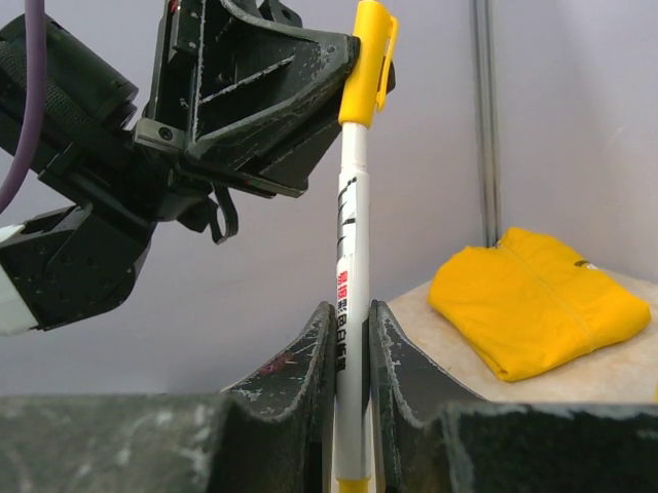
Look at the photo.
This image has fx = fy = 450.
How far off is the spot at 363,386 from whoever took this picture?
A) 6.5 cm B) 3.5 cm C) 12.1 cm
C) 12.1 cm
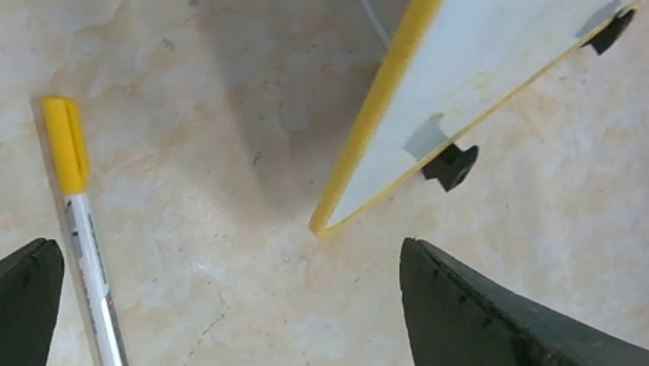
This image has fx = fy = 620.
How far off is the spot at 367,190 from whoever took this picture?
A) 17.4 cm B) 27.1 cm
B) 27.1 cm
